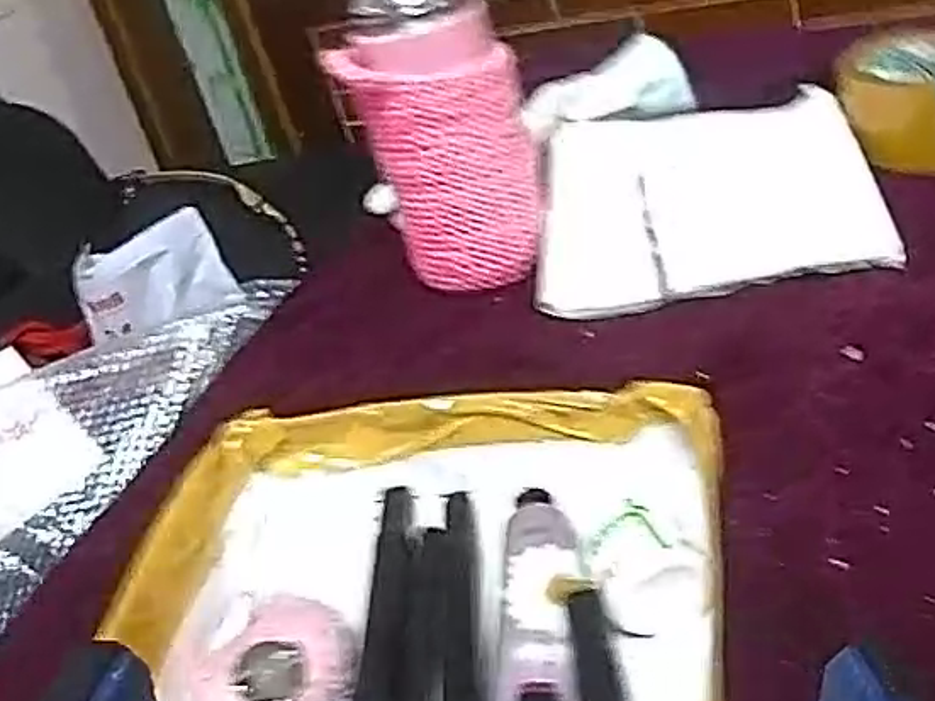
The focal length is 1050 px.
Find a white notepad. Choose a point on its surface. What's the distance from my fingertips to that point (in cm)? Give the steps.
Where the fingertips would meet: at (484, 651), depth ≈ 13.1 cm
White notepad: at (710, 197), depth ≈ 53.4 cm
Ahead = object depth - fingertip depth = 53.4 - 13.1 = 40.3 cm
Right of the fingertips ≈ 11.7 cm
Down from the fingertips ≈ -12.9 cm
Straight-line distance = sqrt(ahead^2 + right^2 + down^2) = sqrt(40.3^2 + 11.7^2 + (-12.9)^2) = 43.9 cm
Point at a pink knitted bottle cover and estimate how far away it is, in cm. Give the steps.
Location: (447, 136)
Edges: (383, 173), (532, 141)
Span in pixels = sqrt((532 - 383)^2 + (173 - 141)^2) = 152 px
True span ≈ 7.6 cm
Distance = focal length * true span / span in pixels = 1050 * 7.6 / 152 = 52.5 cm
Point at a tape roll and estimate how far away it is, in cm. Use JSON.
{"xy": [890, 75], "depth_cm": 52.6}
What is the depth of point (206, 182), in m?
1.469
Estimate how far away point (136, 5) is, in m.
1.604
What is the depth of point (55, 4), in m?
1.729
